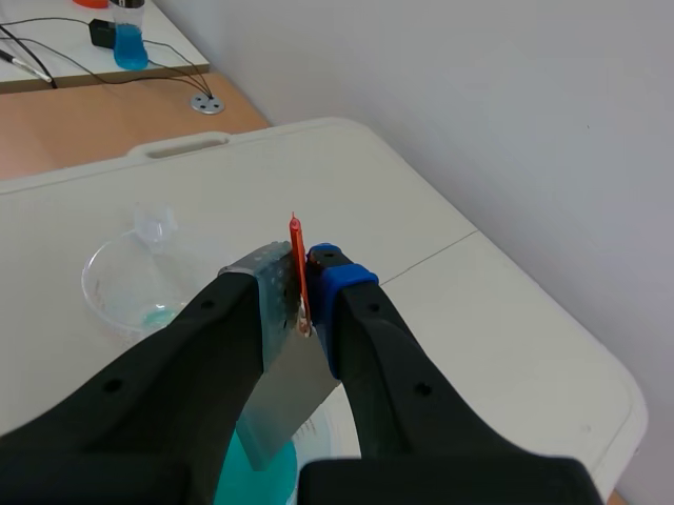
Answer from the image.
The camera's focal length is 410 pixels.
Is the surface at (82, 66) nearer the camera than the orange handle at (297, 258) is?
No

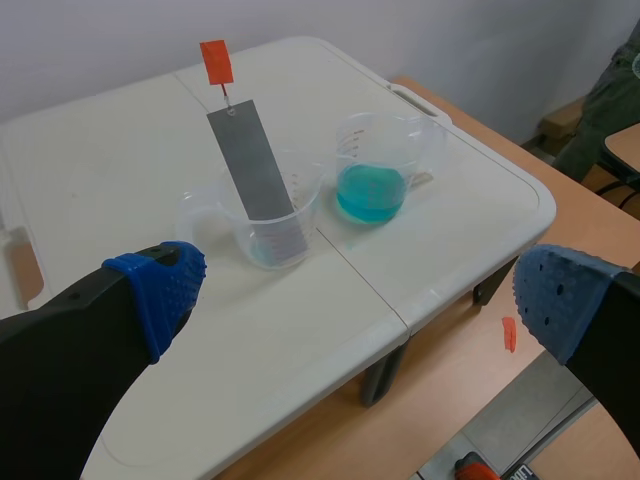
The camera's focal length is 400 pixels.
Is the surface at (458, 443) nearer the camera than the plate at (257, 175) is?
No

